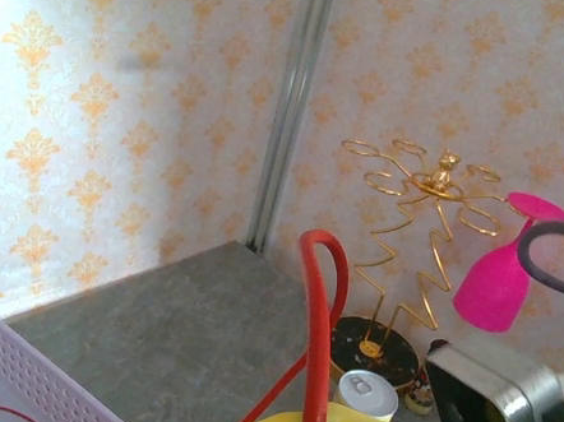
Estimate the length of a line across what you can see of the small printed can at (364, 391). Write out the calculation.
Physical span ≈ 7.3 cm
Edge pixels: (340, 381), (397, 404)
Span in pixels = √((397 − 340)² + (404 − 381)²) = 61 px
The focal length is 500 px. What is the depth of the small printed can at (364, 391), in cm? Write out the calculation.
Distance from the camera = focal length × physical span / span in pixels = 500 × 7.3 / 61 = 59.8 cm
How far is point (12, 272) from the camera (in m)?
0.618
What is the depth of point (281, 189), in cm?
92.7
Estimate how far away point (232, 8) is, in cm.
67.7
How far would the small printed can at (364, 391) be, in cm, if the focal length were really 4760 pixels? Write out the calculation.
Distance from the camera = focal length × physical span / span in pixels = 4760 × 7.3 / 61 = 569.6 cm
